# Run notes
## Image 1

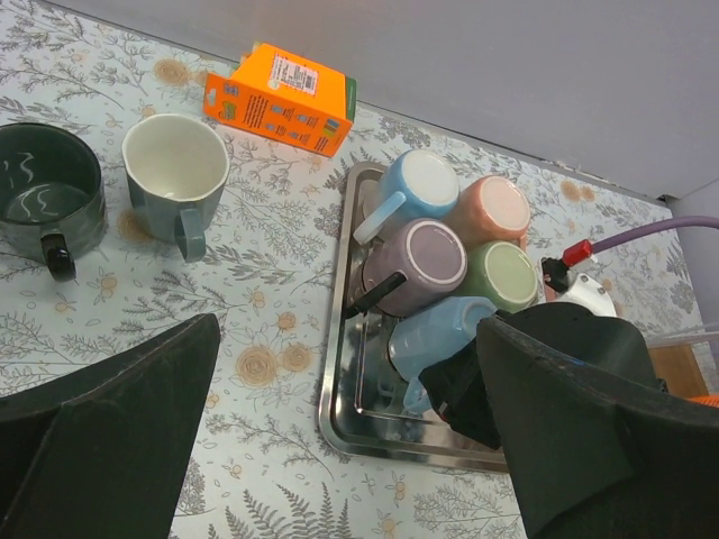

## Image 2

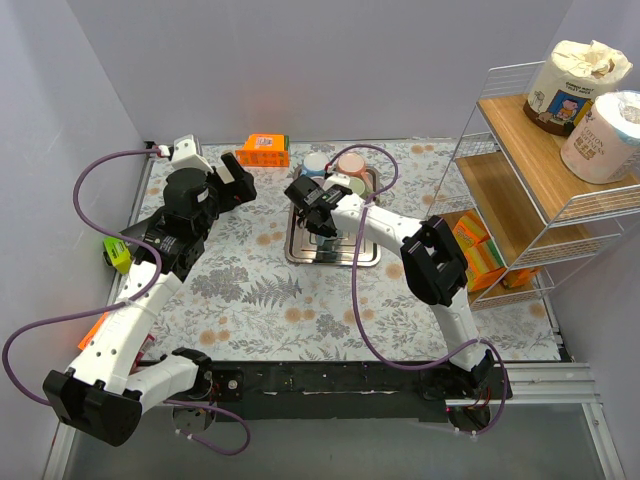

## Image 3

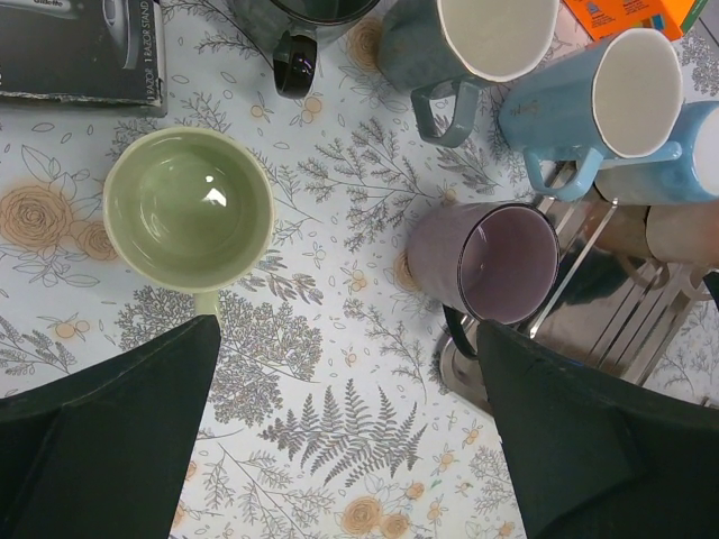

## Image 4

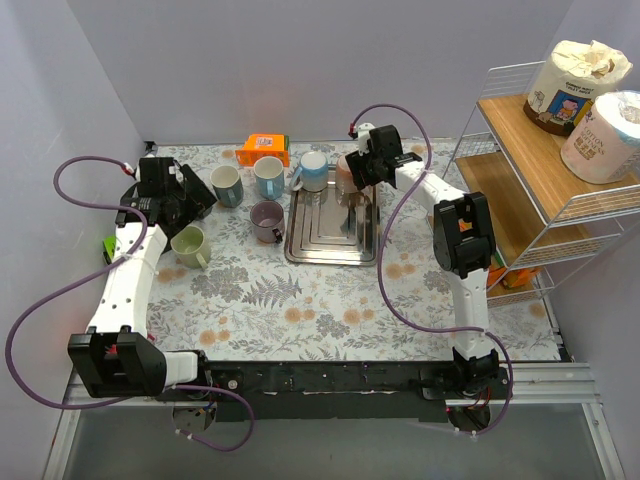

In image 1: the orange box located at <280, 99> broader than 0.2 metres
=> No.
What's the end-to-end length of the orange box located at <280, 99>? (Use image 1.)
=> 0.156 metres.
